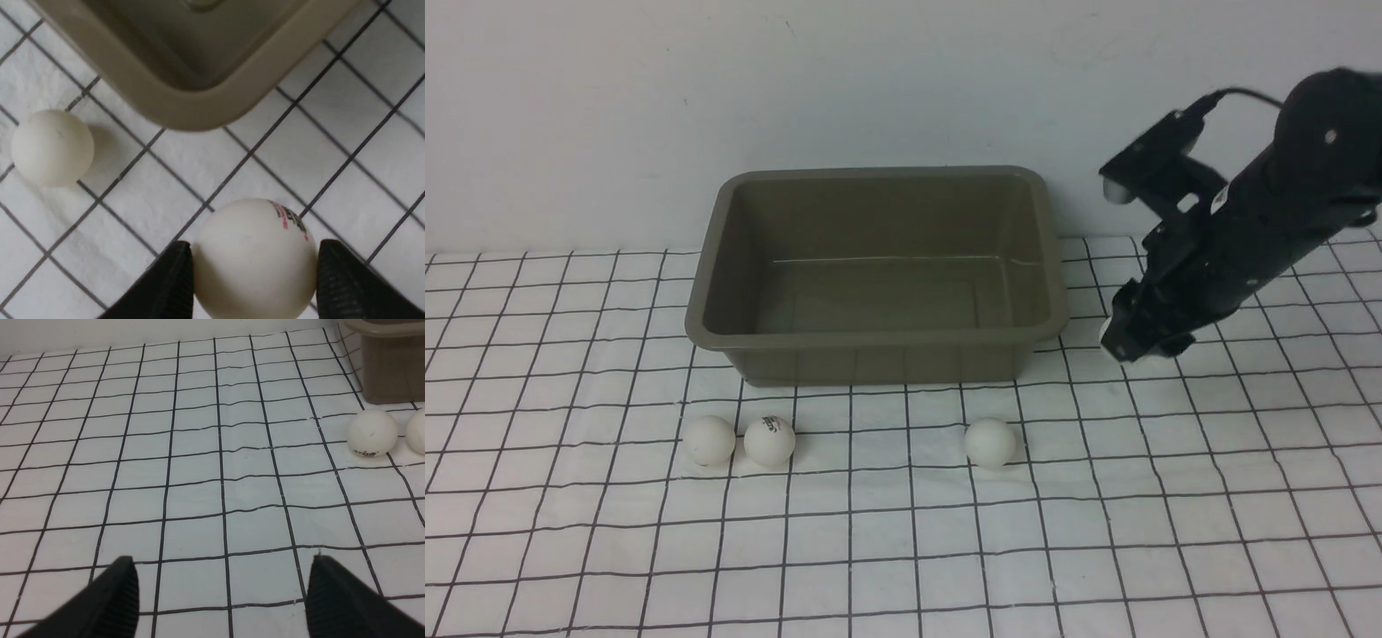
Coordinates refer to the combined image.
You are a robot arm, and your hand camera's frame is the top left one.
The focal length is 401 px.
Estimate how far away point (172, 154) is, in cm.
24.6
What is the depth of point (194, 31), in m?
0.241
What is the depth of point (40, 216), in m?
0.236
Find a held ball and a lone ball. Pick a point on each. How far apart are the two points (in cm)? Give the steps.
Held ball: pixel (254, 261), depth ≈ 10.8 cm
Lone ball: pixel (52, 147), depth ≈ 20.4 cm
Offset in the image plane ≈ 10.5 cm
Depth offset = 20.4 - 10.8 = 9.6 cm
Straight-line distance = √(offset in the image plane² + depth offset²) = √(10.5² + 9.6²) = 14.2 cm
